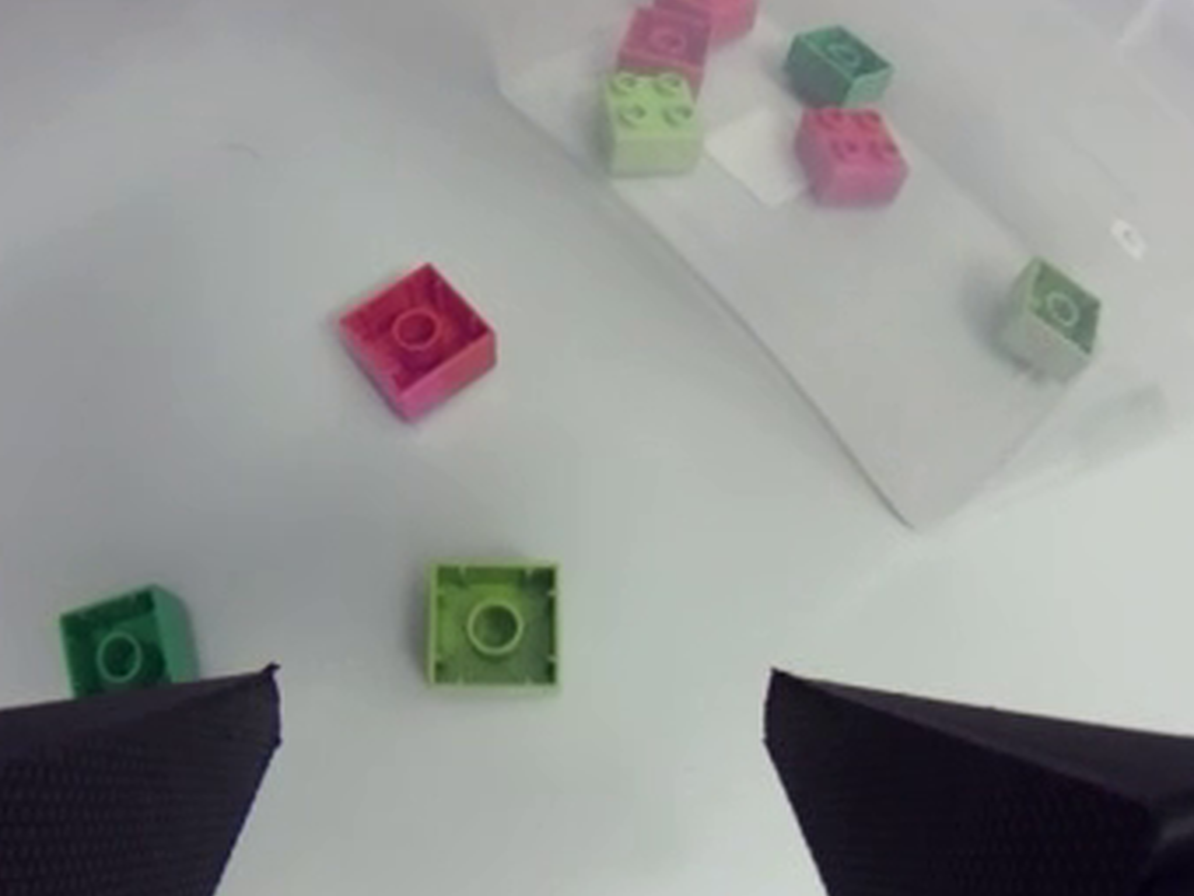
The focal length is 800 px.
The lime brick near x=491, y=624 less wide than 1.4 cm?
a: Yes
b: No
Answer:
b
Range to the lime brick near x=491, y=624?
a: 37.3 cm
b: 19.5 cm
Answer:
b
